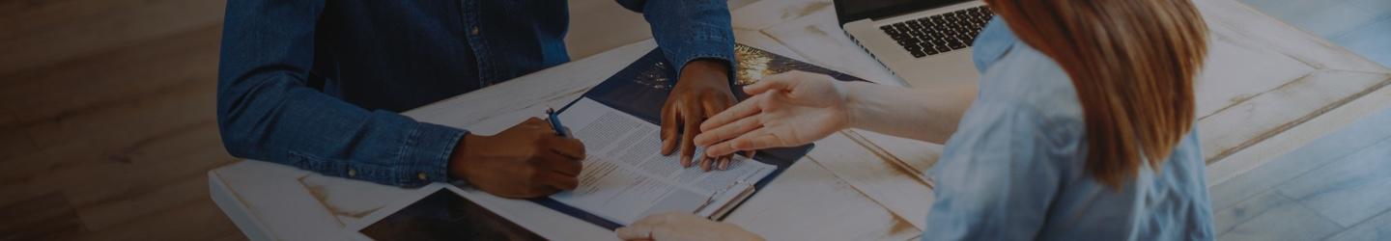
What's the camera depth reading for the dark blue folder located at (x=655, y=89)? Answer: 1.60m
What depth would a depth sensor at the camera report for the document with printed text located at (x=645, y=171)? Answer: 1.44m
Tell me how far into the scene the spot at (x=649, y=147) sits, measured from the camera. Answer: 1.48m
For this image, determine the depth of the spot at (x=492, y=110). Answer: 1.59m
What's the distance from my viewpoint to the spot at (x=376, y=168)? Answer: 1.46m
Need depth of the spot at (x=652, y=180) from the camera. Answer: 1.42m
